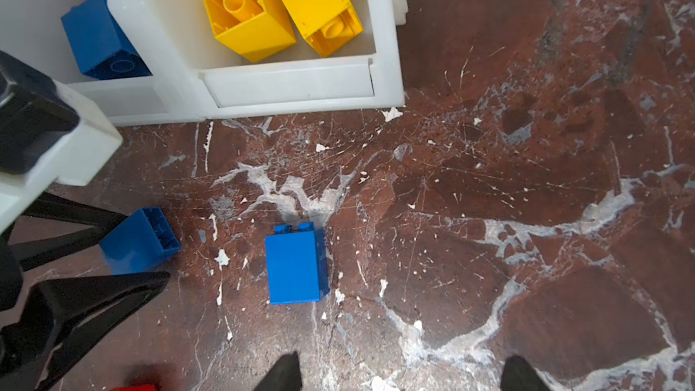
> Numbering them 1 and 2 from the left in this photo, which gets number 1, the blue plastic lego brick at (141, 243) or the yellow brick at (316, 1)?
The blue plastic lego brick
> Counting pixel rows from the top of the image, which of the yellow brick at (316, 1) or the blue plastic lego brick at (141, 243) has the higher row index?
The blue plastic lego brick
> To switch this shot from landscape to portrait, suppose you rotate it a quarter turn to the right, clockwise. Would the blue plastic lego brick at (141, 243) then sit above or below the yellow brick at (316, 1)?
Above
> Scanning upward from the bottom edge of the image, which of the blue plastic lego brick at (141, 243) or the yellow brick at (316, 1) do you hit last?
The yellow brick
